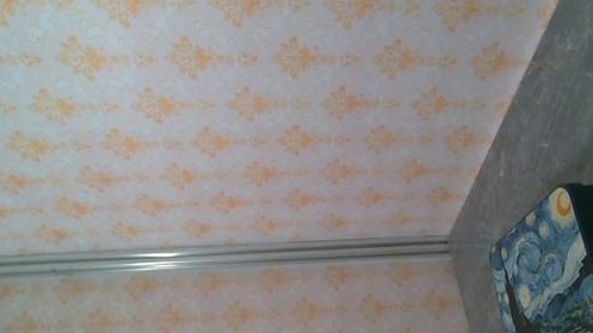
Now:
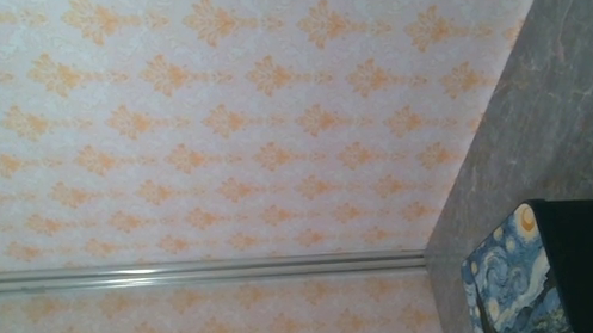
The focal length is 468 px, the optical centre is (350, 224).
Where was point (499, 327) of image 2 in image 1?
[530, 314]
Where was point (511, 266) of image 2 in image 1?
[544, 252]
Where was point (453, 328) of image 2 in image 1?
[478, 315]
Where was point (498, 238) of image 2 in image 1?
[530, 223]
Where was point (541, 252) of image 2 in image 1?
[577, 238]
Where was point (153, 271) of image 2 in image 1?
[177, 254]
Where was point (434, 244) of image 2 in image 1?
[459, 229]
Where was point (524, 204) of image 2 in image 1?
[560, 188]
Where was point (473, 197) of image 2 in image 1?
[501, 182]
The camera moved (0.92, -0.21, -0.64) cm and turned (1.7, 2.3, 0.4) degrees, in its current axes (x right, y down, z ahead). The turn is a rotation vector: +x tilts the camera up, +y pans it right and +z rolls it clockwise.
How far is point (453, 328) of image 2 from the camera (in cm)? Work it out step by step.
Same point in image 1: (478, 315)
Lens distortion: small
Corrected for the turn = (478, 315) rotated by (-1.7, -2.3, -0.4) degrees = (459, 328)
Shift in x = 459 - 453 = 6 px, too small to triangulate
Depth ≈ 76.9 cm
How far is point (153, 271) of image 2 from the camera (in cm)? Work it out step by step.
Same point in image 1: (177, 254)
Lens distortion: small
Corrected for the turn = (177, 254) rotated by (-1.7, -2.3, -0.4) degrees = (155, 270)
Shift in x = 155 - 153 = 2 px, too small to triangulate
Depth ≈ 87.5 cm
